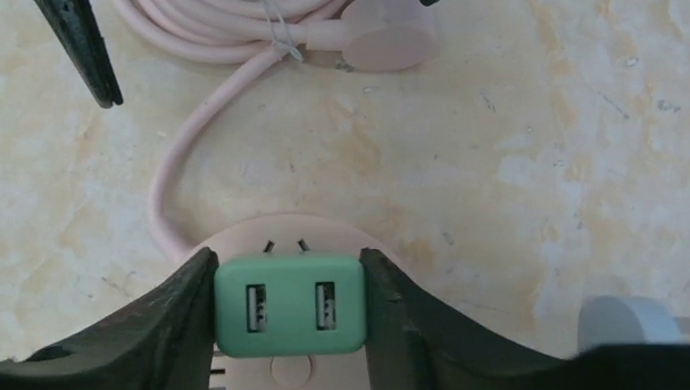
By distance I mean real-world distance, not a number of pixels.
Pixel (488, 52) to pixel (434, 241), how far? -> 8.6 centimeters
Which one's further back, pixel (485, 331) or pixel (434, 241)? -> pixel (434, 241)
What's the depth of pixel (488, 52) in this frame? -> 21.9 centimeters
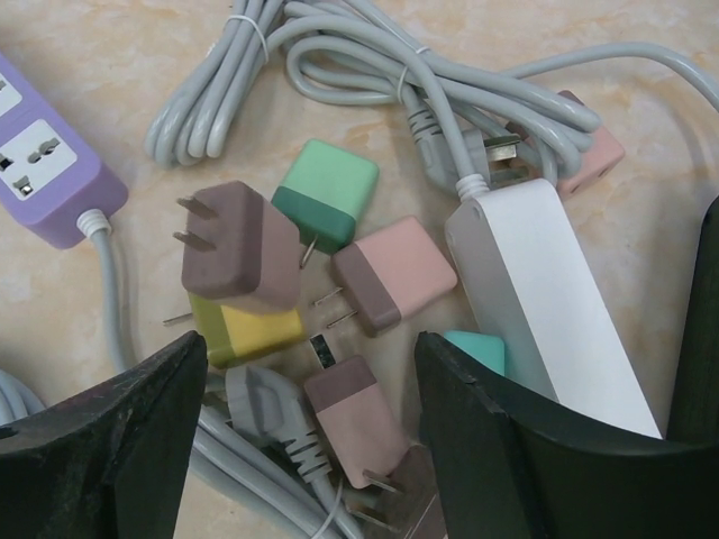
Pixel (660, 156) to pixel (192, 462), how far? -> 27.9 centimeters
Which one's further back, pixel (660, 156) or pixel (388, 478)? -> pixel (660, 156)
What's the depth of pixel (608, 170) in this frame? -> 25.2 centimeters
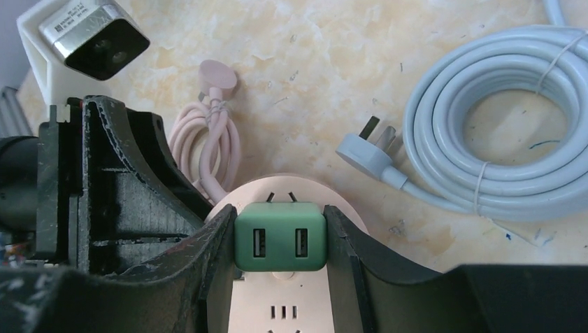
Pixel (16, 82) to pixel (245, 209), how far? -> 70.3 centimeters
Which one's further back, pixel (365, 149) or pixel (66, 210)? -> pixel (365, 149)
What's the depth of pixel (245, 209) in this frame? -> 13.9 centimeters
